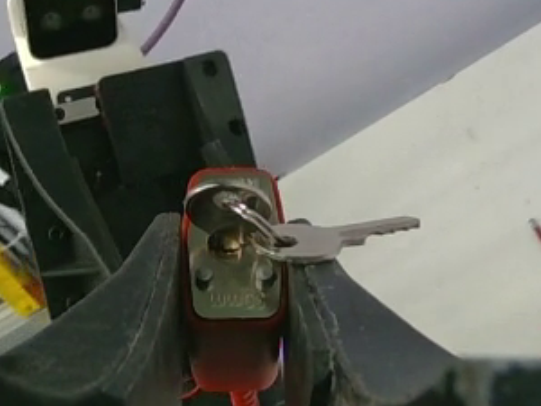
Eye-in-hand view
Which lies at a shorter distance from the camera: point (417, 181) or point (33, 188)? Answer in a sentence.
It looks like point (33, 188) is nearer.
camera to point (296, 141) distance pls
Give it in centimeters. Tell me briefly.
Somewhere near 100.4cm.
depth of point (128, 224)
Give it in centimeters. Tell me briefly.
Around 31.2cm.
